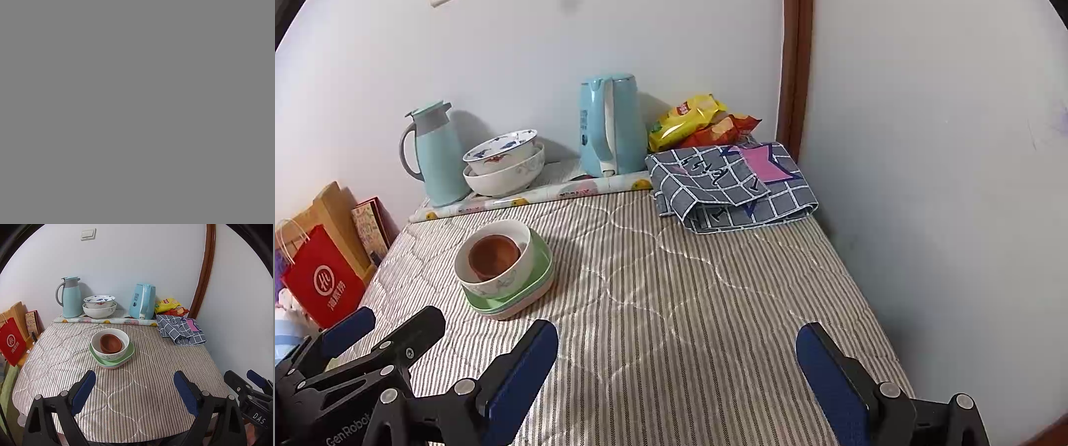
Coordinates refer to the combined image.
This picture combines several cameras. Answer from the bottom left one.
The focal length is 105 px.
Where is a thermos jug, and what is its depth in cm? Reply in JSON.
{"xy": [70, 297], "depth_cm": 45.5}
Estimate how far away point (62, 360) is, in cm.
31.7
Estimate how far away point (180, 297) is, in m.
0.669
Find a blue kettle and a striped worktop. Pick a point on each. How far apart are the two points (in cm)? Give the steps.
Blue kettle: at (142, 301), depth ≈ 46.6 cm
Striped worktop: at (145, 394), depth ≈ 28.1 cm
Gap across the image ≈ 34.7 cm
Depth gap = 46.6 − 28.1 = 18.5 cm
Distance = √(gap across the image² + depth gap²) = √(34.7² + 18.5²) = 39.3 cm
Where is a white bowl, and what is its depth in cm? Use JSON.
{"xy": [109, 357], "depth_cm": 29.1}
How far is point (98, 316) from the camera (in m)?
0.496
